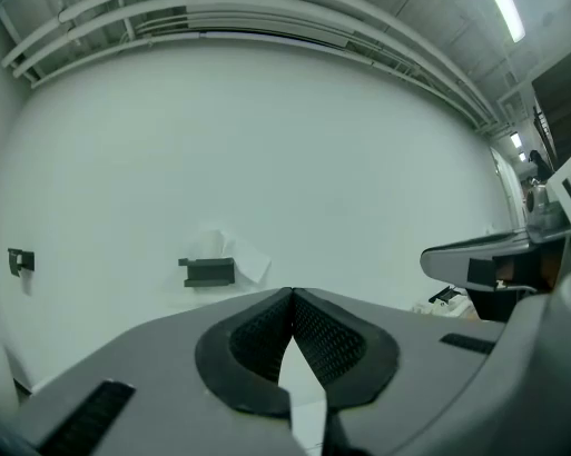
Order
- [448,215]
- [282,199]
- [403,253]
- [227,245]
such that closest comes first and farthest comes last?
[227,245]
[282,199]
[403,253]
[448,215]

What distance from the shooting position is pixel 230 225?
61.7 centimetres

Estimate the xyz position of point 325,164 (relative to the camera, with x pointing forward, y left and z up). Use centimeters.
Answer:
(74.6, -19.1, 30.2)

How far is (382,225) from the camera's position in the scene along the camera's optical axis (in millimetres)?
769

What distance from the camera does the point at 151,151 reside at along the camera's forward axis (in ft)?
1.884

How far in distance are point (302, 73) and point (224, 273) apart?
4.021 feet

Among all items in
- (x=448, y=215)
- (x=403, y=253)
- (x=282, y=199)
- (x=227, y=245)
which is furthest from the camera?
(x=448, y=215)

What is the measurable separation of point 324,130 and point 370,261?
27.47 inches

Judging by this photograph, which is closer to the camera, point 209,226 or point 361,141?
point 209,226

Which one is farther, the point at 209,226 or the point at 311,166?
the point at 311,166

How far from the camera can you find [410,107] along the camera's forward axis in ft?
3.473

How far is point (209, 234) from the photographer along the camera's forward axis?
0.594 meters

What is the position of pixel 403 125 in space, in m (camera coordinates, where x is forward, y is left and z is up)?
(0.967, -0.901, 0.762)

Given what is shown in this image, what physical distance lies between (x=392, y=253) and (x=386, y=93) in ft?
4.269

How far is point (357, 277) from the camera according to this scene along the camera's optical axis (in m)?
0.700

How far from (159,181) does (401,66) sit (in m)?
2.224

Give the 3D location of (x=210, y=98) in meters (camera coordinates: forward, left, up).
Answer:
(0.664, 0.386, 0.643)

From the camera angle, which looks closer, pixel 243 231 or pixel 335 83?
pixel 243 231

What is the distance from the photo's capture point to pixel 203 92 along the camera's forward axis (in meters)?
0.657

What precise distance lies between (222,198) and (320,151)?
50.3 cm

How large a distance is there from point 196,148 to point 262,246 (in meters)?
0.498

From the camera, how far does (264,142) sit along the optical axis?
2.272ft

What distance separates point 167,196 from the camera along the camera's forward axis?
1.888ft
